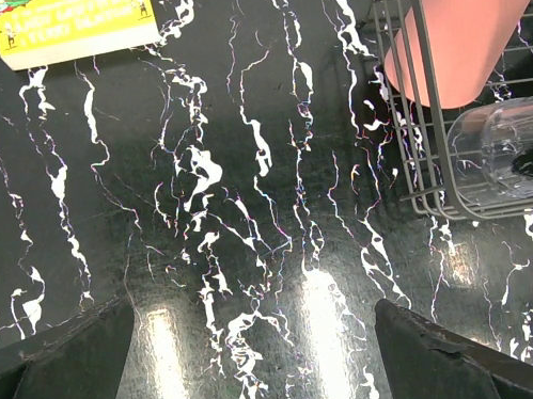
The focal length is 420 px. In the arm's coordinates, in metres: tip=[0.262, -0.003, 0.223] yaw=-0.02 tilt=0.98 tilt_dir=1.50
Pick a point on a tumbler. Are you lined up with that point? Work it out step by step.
Tumbler: at (511, 148)
Spot straight below the gripper: (236, 303)
Error right in the image ~ 0.185 m
Error up in the image ~ 0.110 m
Image right, in the arm's axes = (cos(yaw), sin(yaw)) = (cos(-0.02), sin(-0.02)) = (1.000, -0.020)
Image up, in the arm's axes = (-sin(yaw), cos(yaw)) = (0.020, 1.000)
Move = error right * image right + error up * image up = 0.185 * (1.000, -0.020) + 0.110 * (0.020, 1.000) = (0.187, 0.106) m
Goal = tip + move = (0.262, -0.003) + (0.187, 0.106) = (0.449, 0.103) m
Length of the move = sqrt(0.187**2 + 0.106**2) = 0.215 m
Lined up (within 0.02 m)? 0.215 >= 0.02, so no
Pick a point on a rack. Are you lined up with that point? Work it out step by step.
Rack: at (420, 196)
Spot straight below the gripper: (236, 303)
Error right in the image ~ 0.161 m
Error up in the image ~ 0.096 m
Image right, in the arm's axes = (cos(yaw), sin(yaw)) = (cos(-0.02), sin(-0.02)) = (1.000, -0.020)
Image up, in the arm's axes = (-sin(yaw), cos(yaw)) = (0.020, 1.000)
Move = error right * image right + error up * image up = 0.161 * (1.000, -0.020) + 0.096 * (0.020, 1.000) = (0.163, 0.093) m
Goal = tip + move = (0.262, -0.003) + (0.163, 0.093) = (0.425, 0.090) m
Length of the move = sqrt(0.163**2 + 0.093**2) = 0.188 m
Lined up (within 0.02 m)? 0.188 >= 0.02, so no
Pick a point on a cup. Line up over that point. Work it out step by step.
Cup: at (452, 47)
Spot straight below the gripper: (236, 303)
Error right in the image ~ 0.152 m
Error up in the image ~ 0.190 m
Image right, in the arm's axes = (cos(yaw), sin(yaw)) = (cos(-0.02), sin(-0.02)) = (1.000, -0.020)
Image up, in the arm's axes = (-sin(yaw), cos(yaw)) = (0.020, 1.000)
Move = error right * image right + error up * image up = 0.152 * (1.000, -0.020) + 0.190 * (0.020, 1.000) = (0.156, 0.187) m
Goal = tip + move = (0.262, -0.003) + (0.156, 0.187) = (0.418, 0.184) m
Length of the move = sqrt(0.156**2 + 0.187**2) = 0.244 m
Lined up before moving (within 0.02 m)? 0.244 >= 0.02, so no
